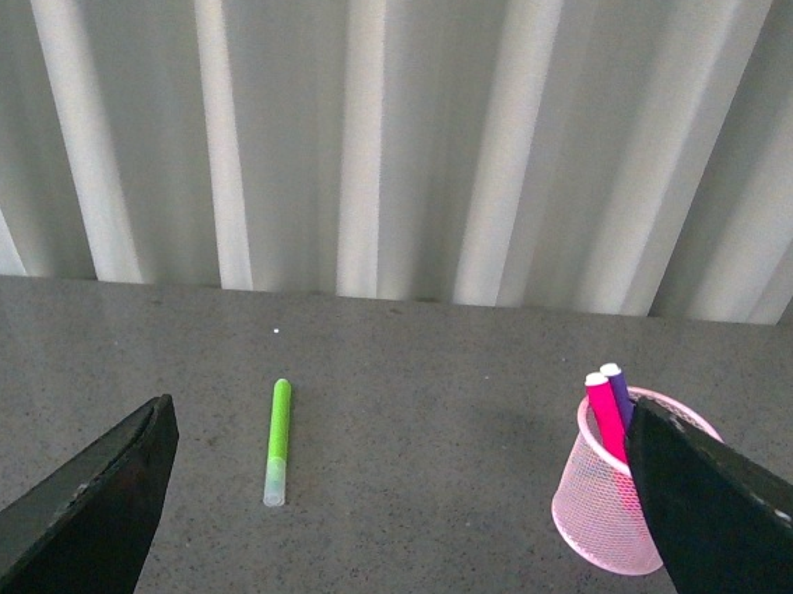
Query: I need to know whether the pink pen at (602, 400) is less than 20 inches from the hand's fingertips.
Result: Yes
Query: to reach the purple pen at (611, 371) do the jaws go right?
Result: Yes
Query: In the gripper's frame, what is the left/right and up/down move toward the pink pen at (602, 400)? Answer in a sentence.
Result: Move 6.4 inches right and 6.8 inches down.
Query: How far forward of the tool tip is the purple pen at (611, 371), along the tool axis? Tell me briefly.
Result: Close to 8.9 inches.
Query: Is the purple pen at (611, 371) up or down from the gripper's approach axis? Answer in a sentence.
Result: Go down.
